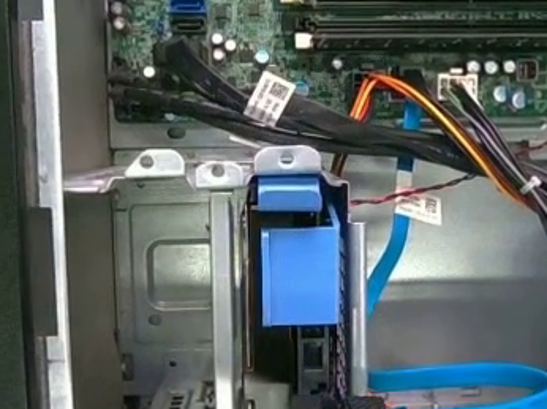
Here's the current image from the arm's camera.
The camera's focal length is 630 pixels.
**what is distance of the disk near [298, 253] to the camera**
0.167m.

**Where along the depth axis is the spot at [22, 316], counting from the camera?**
0.151m.

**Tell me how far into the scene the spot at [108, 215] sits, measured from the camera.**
0.311m.

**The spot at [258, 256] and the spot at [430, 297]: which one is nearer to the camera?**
The spot at [258, 256].

